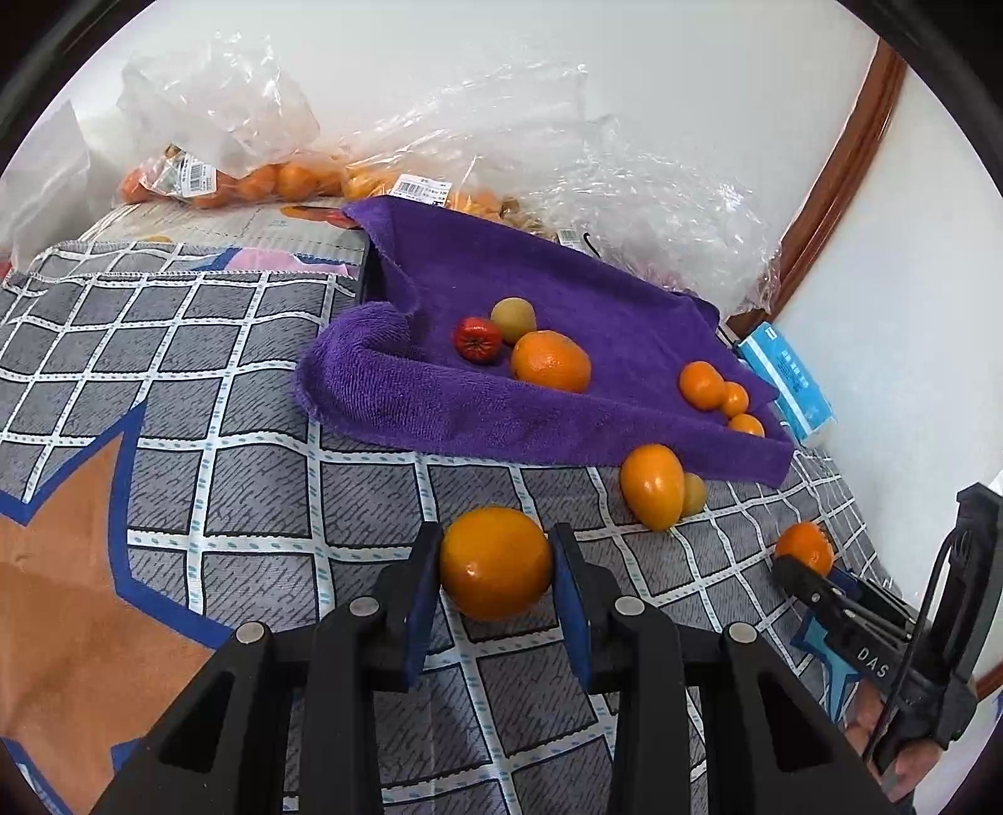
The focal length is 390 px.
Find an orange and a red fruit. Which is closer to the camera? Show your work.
Orange: pixel (496, 564), depth ≈ 9.6 cm
Red fruit: pixel (475, 338), depth ≈ 18.4 cm
Compare the depths: 9.6 < 18.4
Closer: orange
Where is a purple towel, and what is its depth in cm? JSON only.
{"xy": [384, 377], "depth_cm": 12.4}
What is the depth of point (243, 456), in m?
0.112
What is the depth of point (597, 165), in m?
0.324
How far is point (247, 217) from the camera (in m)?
0.222
